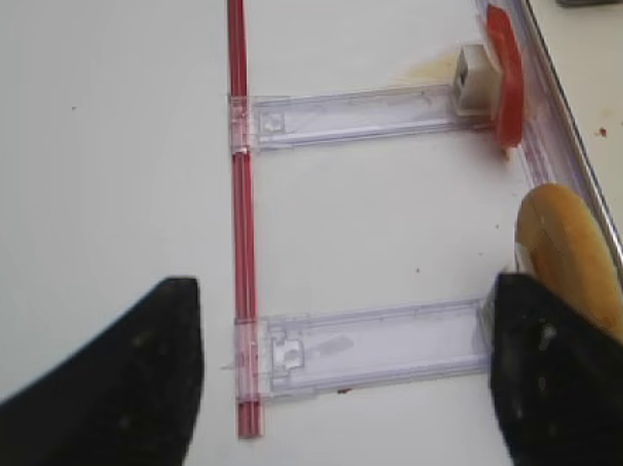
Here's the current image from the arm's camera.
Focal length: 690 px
**Question:** Compute the depth of the surface at (207,263) in camera coordinates. In inches, please. Digits only.
**Answer:** 14.5

**Question:** The surface at (100,399) — depth? In inches, please. Digits only.
**Answer:** 3.2

**Question:** Who is nearer to the camera, the surface at (209,430) or the surface at (612,33)?
**Answer:** surface at (209,430)

**Question:** Depth estimate for the surface at (510,358), please. In inches, please. Digits only.
**Answer:** 4.4

**Question:** Is distance camera to the surface at (388,393) smaller than 7 inches? (Y/N)
**Answer:** N

**Question:** what's the real distance the surface at (510,358) to the surface at (595,87)
In inches, please. Digits only.
**Answer:** 13.6

